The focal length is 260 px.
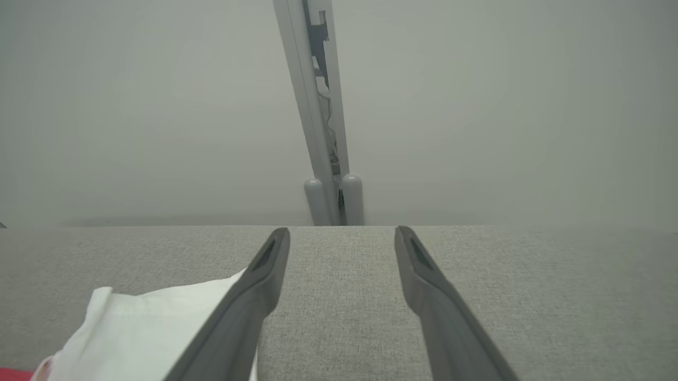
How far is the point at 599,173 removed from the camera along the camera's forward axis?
41.6cm

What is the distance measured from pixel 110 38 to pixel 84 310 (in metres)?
0.445

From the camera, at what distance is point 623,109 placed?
1.149 ft

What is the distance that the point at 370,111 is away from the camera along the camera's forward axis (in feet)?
1.392

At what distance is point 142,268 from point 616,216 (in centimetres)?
72.9

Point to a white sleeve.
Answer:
[143, 328]

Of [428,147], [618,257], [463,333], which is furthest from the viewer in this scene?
[428,147]

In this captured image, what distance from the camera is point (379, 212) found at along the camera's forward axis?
0.554 metres

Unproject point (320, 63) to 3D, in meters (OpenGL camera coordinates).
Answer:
(-0.028, 0.220, -0.390)

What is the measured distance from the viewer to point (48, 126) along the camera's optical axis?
1.748 ft

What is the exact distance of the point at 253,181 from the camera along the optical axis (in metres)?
0.546

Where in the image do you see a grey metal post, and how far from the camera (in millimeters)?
(322, 158), 491 millimeters

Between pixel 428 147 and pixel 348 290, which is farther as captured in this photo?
pixel 428 147

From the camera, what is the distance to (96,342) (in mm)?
182

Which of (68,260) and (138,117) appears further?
(138,117)

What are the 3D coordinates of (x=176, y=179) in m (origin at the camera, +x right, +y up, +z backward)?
(-0.357, 0.068, -0.574)

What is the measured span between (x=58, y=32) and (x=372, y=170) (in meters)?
0.586

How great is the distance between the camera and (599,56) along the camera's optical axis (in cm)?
32.0

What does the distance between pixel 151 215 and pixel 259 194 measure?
324 mm
